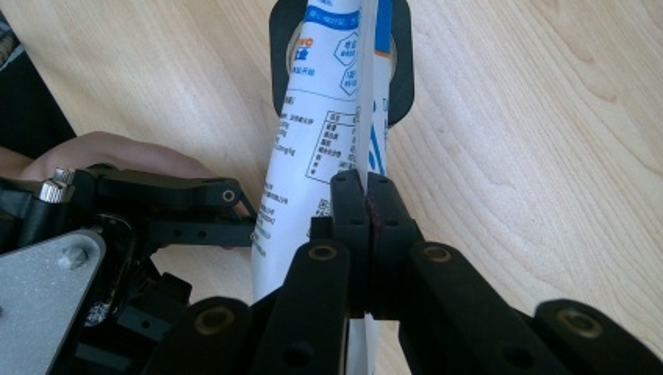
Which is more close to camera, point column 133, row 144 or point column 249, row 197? Point column 133, row 144
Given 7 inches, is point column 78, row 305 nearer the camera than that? Yes
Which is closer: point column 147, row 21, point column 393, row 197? Point column 393, row 197
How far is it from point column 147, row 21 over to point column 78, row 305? About 9.8 inches
